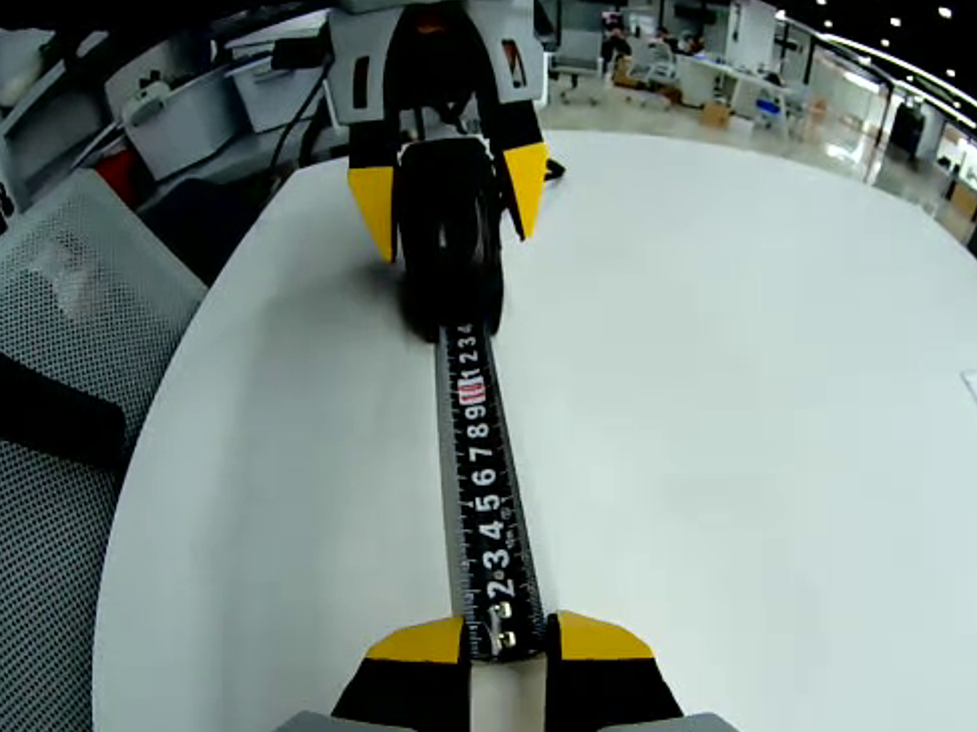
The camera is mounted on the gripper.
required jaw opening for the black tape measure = 24 mm
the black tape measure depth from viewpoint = 133 mm
